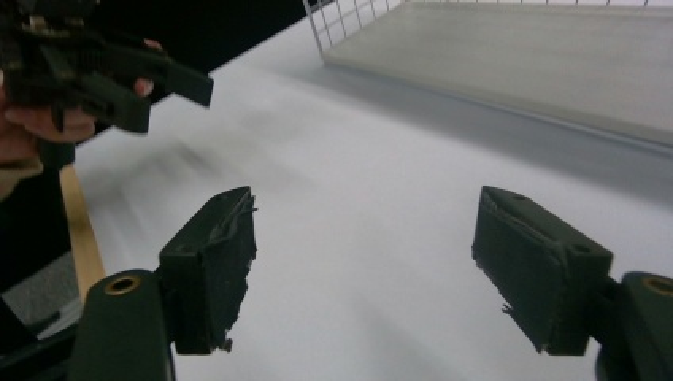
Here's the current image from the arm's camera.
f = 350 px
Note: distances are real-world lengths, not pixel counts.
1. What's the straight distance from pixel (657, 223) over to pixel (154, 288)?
22.4 cm
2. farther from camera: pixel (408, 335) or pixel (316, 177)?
pixel (316, 177)
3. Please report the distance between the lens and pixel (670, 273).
15.5 cm
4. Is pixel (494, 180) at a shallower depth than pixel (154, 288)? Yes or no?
no
